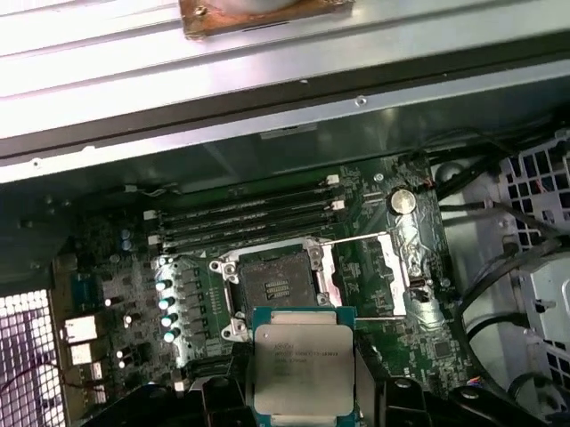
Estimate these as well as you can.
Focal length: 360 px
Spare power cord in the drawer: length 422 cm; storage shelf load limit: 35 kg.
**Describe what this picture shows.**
A dark gripper holds a processor near an open socket on a green motherboard inside a metal computer case.

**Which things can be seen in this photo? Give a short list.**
Processor, gripper, green circuit board, cables, metal case

**What's the distance from my viewpoint to the spot at pixel (273, 192)? Use cm. A rough figure will do. Spell it out.**
Twenty-nine centimetres

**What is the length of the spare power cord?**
The spare power cord is 422 cm long.

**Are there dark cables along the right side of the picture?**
Yes, several dark cables run along the right side.

